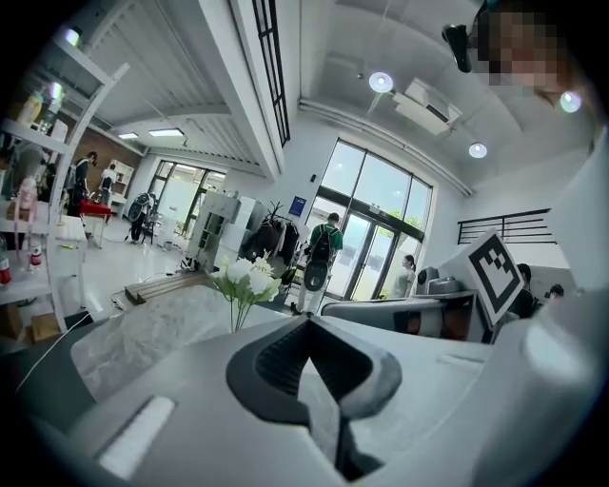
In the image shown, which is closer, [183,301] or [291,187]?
[183,301]

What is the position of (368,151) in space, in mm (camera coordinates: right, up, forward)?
(1805, 2739, 3605)

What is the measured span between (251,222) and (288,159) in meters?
1.85

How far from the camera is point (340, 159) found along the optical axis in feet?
11.84

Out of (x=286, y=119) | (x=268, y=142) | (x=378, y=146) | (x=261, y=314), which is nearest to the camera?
(x=261, y=314)

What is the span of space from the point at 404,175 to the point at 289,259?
13.753ft

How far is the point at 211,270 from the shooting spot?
277.7 cm

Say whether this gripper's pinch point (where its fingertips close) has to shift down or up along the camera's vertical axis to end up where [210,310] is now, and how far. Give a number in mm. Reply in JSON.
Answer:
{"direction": "down", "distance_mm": 200}

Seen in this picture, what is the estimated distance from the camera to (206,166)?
342.1 cm

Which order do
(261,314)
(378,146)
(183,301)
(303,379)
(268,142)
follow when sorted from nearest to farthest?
(303,379), (183,301), (261,314), (268,142), (378,146)

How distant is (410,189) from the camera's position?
363.5 cm

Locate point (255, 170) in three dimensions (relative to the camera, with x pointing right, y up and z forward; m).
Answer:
(-1.282, 1.848, 3.237)

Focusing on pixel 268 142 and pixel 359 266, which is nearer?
pixel 268 142

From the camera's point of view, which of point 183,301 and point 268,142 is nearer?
point 183,301

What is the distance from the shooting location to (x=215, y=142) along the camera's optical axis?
253.9 cm

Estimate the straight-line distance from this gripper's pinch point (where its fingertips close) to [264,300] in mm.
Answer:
222

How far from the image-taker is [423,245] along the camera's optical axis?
11.506 feet

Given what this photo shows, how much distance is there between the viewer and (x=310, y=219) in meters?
3.63

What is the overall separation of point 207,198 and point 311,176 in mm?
2524

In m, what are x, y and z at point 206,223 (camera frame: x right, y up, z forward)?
(-2.266, 0.491, 2.828)

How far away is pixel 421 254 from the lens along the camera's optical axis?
3518 millimetres

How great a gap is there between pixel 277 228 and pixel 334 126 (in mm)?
3317

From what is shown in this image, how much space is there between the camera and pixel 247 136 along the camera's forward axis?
177.4 centimetres

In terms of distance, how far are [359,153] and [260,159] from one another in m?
2.87

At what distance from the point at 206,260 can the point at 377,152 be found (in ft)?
17.25

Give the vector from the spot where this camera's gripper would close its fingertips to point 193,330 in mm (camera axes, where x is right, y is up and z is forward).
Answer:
(-351, -206, 220)

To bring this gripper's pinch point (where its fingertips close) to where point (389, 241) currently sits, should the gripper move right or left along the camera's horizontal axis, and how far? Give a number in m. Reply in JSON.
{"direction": "right", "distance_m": 2.261}
